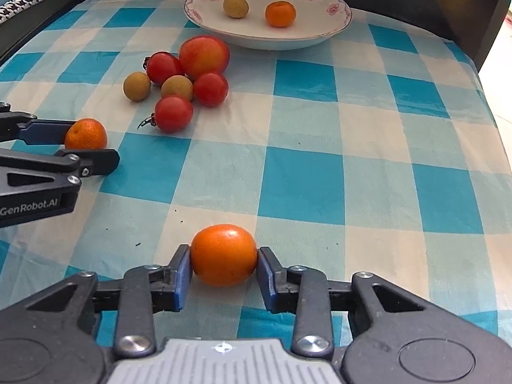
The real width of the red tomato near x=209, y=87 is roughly 0.03 m.
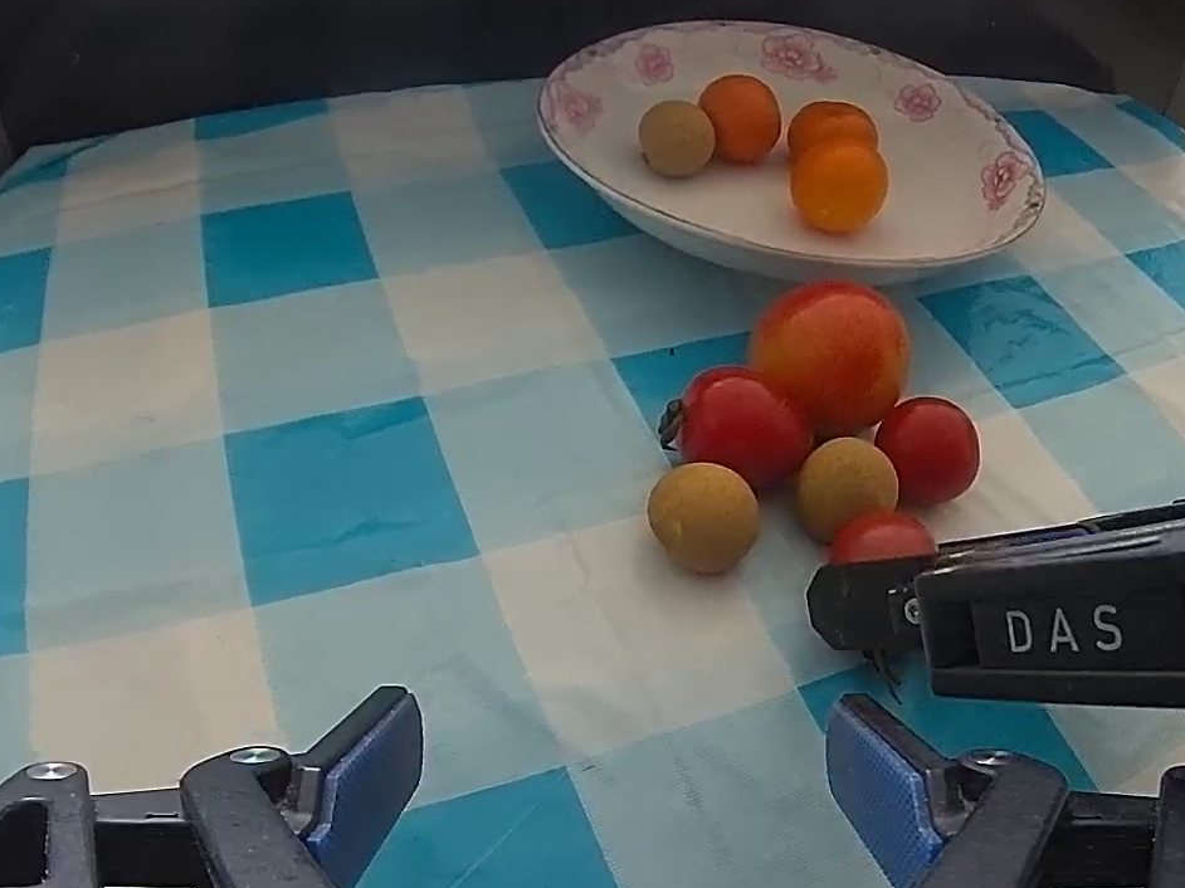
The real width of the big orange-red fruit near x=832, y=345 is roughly 0.04 m.
